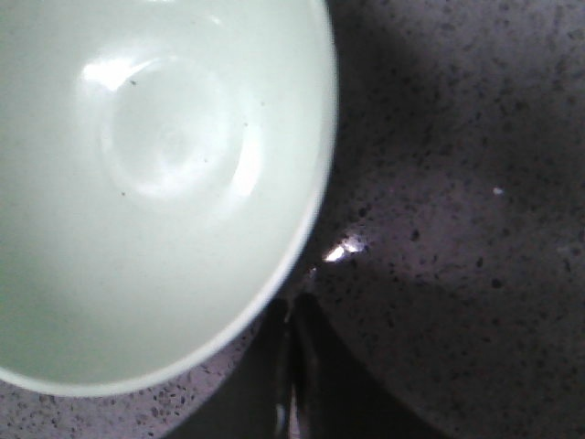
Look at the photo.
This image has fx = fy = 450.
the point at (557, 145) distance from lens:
129 millimeters.
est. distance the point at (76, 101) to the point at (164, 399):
109 millimeters.
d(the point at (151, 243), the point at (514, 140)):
116 millimeters.
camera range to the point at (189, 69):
151 millimeters.
